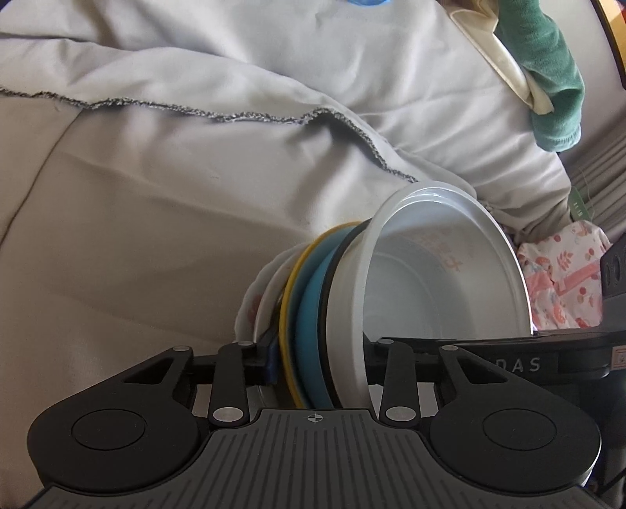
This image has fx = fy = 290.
Find the distance between the spot at (335, 115) and the camera.
I'd estimate 34.9 centimeters.
How far away does the spot at (234, 48) sit from the point where this was shot?
Approximately 31.6 centimeters.
Along the viewing direction, how far away is the spot at (491, 329)?
Roughly 15.7 centimeters from the viewpoint.
What's the depth of the spot at (243, 352) in this frame?
The camera is 9.5 centimeters from the spot at (243, 352).
How far from the camera would you say the spot at (92, 311) is?
The spot at (92, 311) sits about 15.3 centimeters away.
